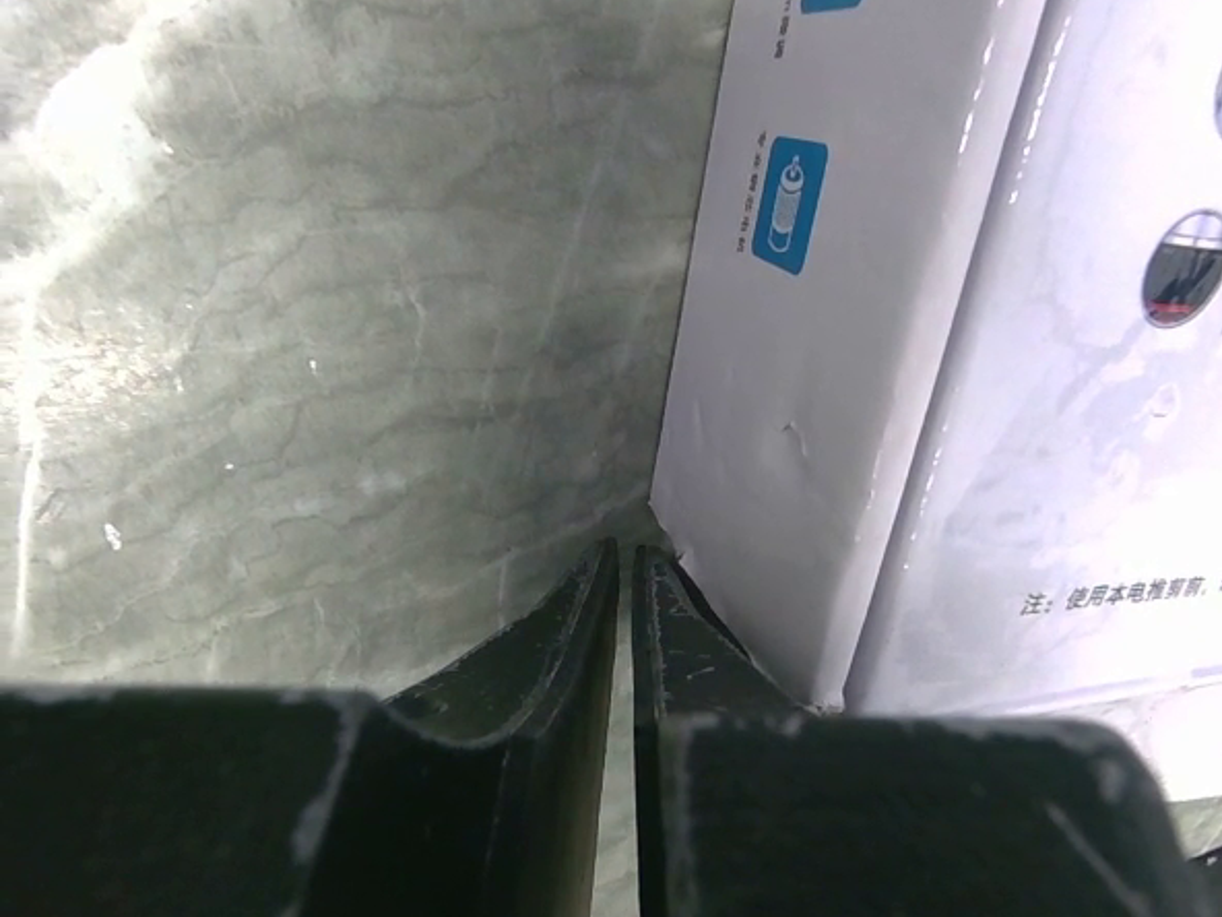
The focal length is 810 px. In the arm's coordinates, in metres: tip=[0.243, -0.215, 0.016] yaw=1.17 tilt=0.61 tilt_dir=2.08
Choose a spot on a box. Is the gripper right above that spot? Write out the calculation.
Box: at (1035, 500)
Where the gripper would land: (615, 547)
Offset right in the picture ≈ 0.029 m
Offset up in the picture ≈ 0.035 m
Picture right, in the arm's axes = (cos(yaw), sin(yaw)) = (cos(1.17), sin(1.17)) = (0.390, 0.921)
Picture up, in the arm's axes = (-sin(yaw), cos(yaw)) = (-0.921, 0.390)
Move = offset right × picture right + offset up × picture up = 0.029 × (0.390, 0.921) + 0.035 × (-0.921, 0.390) = (-0.021, 0.040) m
New position = tip + move = (0.243, -0.215) + (-0.021, 0.040) = (0.222, -0.175) m
Distance to move = √((-0.021)² + 0.040²) = 0.045 m
Lined up (within 0.02 m)? 0.045 ≥ 0.02, so no
